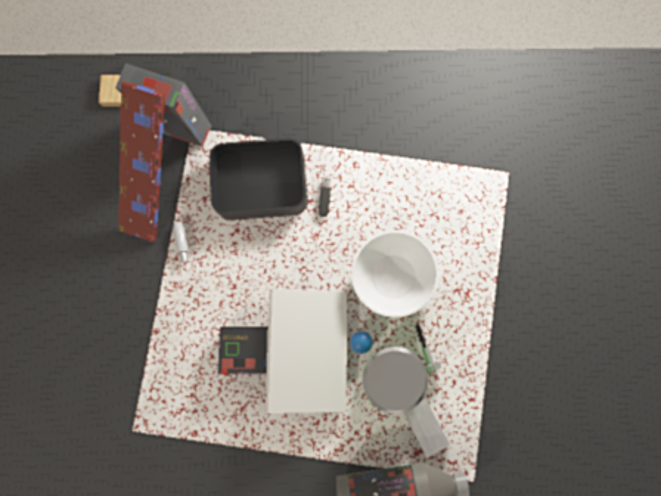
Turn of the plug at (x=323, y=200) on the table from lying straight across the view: 84°
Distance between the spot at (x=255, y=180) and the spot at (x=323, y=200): 9.7 centimetres
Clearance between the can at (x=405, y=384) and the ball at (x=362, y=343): 0.8 centimetres
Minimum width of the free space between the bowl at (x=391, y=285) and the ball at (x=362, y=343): 3.2 centimetres
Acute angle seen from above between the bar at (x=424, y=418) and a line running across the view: 63°
